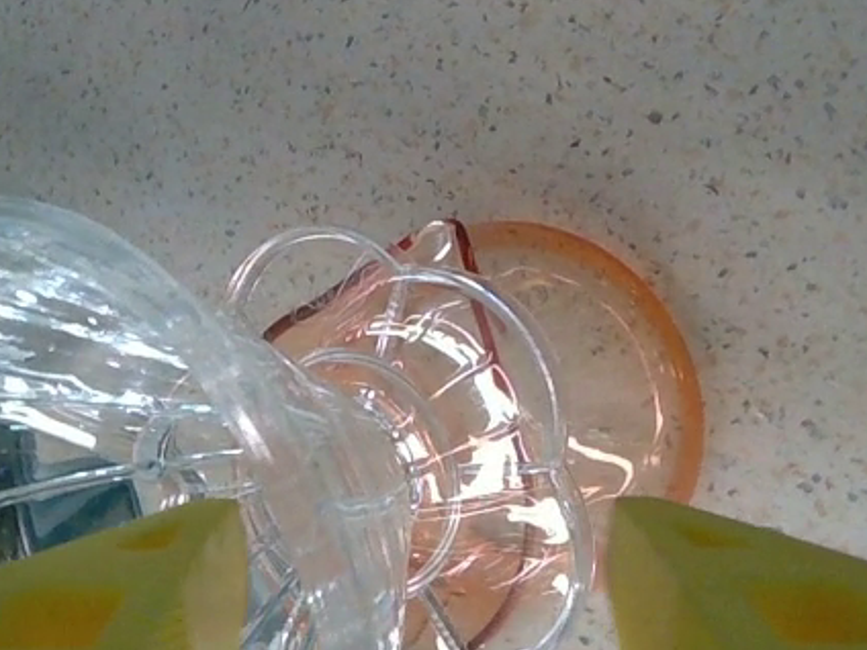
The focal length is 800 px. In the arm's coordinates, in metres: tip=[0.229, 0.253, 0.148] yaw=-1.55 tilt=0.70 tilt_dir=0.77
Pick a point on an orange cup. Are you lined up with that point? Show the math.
Orange cup: pixel (636, 397)
Spot straight below the gripper: (681, 383)
Offset right in the image ~ -0.012 m
Offset up in the image ~ -0.004 m
Image right, in the arm's axes = (cos(yaw), sin(yaw)) = (cos(-1.55), sin(-1.55)) = (0.021, -1.000)
Image up, in the arm's axes = (-sin(yaw), cos(yaw)) = (1.000, 0.021)
Move = offset right * image right + offset up * image up = -0.012 * (0.021, -1.000) + (-0.004) * (1.000, 0.021) = (-0.004, 0.012) m
Target = tip + move = (0.229, 0.253) + (-0.004, 0.012) = (0.225, 0.265) m
Length of the move = sqrt((-0.004)**2 + 0.012**2) = 0.013 m
Lined up (within 0.02 m)? 0.013 < 0.02, so yes
